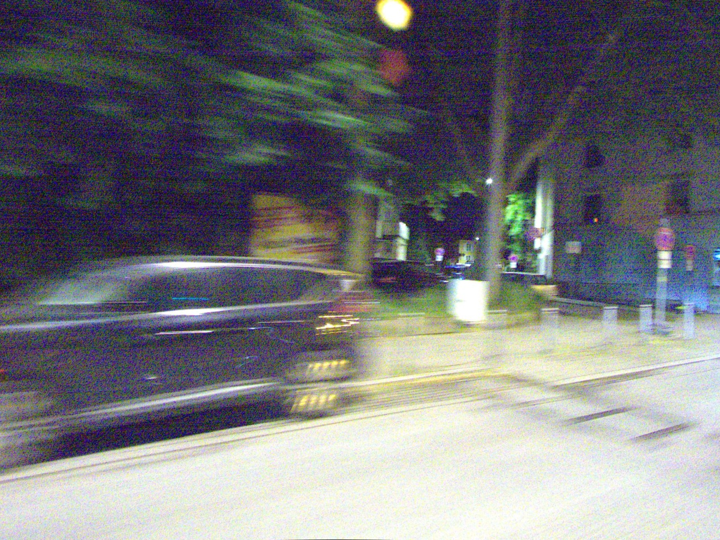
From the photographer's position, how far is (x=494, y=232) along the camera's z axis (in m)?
15.3

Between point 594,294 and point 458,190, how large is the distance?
31.0ft

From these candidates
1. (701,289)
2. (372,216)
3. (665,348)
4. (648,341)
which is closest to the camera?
(665,348)

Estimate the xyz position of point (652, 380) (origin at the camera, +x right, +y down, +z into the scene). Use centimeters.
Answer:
(448, 164, 700)

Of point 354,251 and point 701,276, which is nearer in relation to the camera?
point 354,251

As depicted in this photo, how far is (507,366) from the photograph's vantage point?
7.53 meters

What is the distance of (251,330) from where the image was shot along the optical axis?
4378 mm

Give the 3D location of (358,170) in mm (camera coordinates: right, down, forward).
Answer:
(-36, -1736, 8104)

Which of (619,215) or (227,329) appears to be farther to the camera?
(619,215)

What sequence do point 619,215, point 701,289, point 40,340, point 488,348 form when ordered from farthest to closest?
point 619,215
point 701,289
point 488,348
point 40,340

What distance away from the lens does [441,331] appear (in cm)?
1103

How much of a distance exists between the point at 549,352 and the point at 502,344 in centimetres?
97

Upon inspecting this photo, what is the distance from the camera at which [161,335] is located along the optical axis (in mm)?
3775

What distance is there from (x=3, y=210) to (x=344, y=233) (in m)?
8.45

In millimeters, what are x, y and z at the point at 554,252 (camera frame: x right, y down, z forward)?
(11749, -1024, 27458)

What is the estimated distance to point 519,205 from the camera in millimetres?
34528

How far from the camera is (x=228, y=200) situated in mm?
9520

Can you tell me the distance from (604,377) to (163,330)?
6622 mm

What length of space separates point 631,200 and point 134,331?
85.8ft

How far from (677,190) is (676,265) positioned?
3502 millimetres

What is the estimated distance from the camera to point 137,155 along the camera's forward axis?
7.95m

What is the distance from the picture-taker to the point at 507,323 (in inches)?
488

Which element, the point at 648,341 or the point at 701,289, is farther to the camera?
the point at 701,289
